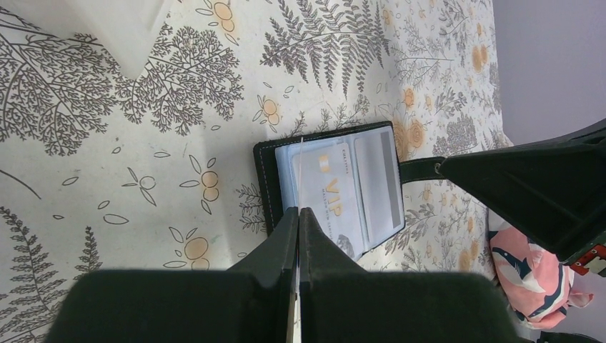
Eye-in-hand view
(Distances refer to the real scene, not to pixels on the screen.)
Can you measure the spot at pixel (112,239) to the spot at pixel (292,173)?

101 mm

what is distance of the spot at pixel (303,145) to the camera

198 mm

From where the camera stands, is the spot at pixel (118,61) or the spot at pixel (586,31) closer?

the spot at pixel (118,61)

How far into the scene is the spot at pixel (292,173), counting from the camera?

192 mm

